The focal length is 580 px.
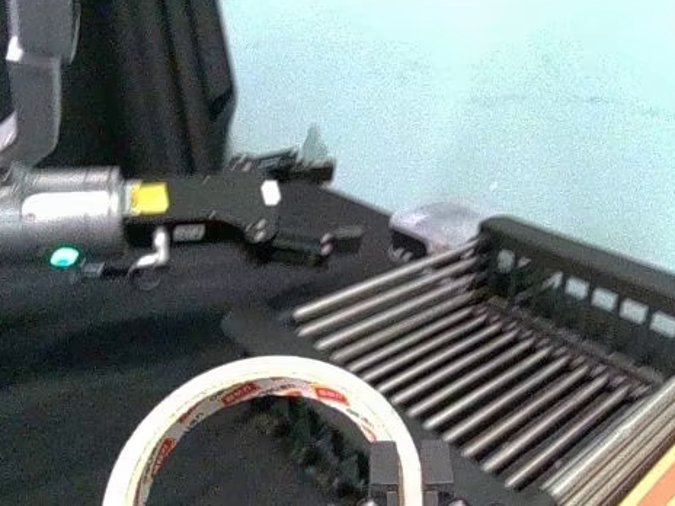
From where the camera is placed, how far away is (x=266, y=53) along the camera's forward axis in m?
0.92

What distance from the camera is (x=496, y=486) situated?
21.2 centimetres

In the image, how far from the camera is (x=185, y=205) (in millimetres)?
378

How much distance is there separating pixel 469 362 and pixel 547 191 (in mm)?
218

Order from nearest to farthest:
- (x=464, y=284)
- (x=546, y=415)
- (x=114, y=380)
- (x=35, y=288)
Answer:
(x=546, y=415) < (x=114, y=380) < (x=464, y=284) < (x=35, y=288)

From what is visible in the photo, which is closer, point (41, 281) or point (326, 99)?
point (41, 281)

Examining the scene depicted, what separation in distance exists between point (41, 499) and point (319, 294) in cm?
28.2

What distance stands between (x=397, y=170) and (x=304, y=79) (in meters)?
0.23

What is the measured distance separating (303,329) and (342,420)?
12.3cm

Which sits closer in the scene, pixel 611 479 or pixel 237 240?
pixel 611 479

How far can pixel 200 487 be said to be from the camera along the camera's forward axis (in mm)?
334

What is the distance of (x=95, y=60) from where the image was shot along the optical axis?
1.06 m

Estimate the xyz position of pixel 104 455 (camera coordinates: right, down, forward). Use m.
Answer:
(-0.145, 0.127, 0.363)

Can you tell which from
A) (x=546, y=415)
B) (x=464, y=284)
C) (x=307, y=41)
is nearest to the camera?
(x=546, y=415)

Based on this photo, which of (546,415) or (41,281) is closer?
(546,415)

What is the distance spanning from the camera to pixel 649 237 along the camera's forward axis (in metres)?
0.46

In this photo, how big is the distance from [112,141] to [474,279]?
83.1cm

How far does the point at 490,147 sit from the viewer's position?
1.928 feet

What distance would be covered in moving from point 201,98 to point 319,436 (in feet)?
2.65

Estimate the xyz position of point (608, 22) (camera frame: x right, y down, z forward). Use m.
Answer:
(0.220, -0.188, 0.454)

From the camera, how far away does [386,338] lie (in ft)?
1.41

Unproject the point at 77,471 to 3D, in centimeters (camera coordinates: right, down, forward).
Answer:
(-15.6, 13.2, 35.1)

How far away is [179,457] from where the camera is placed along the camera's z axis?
0.36 m
